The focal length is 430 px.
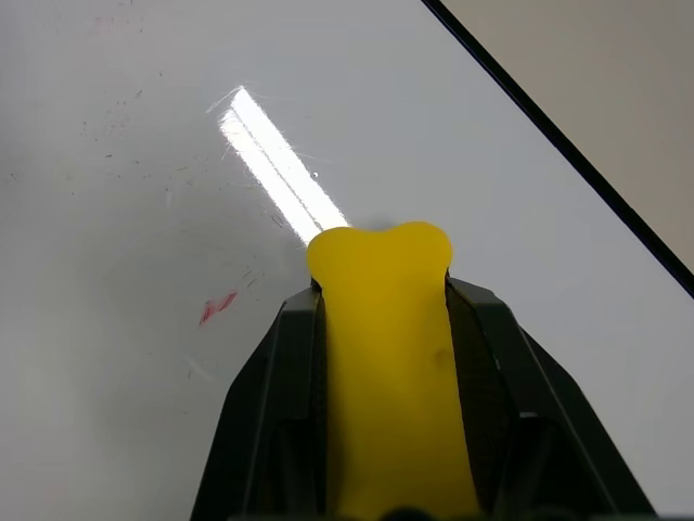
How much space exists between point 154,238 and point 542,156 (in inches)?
4.62

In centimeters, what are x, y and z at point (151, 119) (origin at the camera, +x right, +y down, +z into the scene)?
(-5.9, -4.4, 13.3)

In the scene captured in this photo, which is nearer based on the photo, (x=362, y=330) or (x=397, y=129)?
(x=362, y=330)

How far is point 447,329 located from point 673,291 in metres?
0.08

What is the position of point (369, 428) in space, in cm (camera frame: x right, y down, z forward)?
(0.5, 3.2, 8.1)

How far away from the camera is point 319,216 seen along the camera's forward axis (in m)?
0.13

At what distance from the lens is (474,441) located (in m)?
0.07

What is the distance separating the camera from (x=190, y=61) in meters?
0.14

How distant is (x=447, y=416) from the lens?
8.1cm

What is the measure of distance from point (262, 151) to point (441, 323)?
76 millimetres

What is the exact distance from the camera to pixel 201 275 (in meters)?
0.12

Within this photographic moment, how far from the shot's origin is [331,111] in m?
0.13

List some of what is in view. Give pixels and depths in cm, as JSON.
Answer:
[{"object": "yellow eraser", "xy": [390, 359], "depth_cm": 8.6}, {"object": "drawings", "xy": [218, 308], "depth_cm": 11.8}]

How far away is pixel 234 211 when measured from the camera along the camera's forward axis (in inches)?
4.94

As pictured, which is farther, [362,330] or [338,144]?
[338,144]

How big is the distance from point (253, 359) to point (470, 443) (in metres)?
0.04

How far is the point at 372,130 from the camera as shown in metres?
0.13
